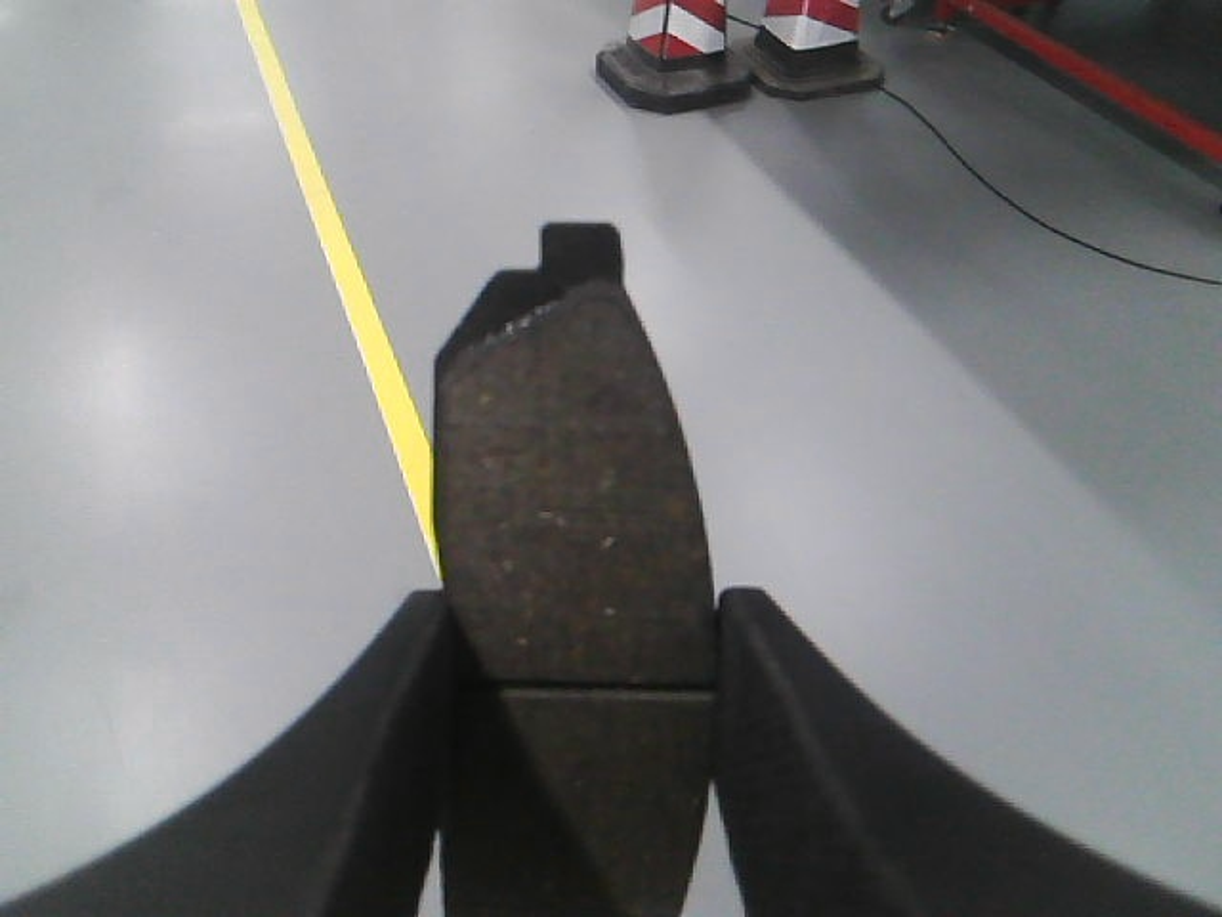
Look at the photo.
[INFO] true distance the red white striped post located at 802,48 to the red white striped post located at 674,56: 36 cm.
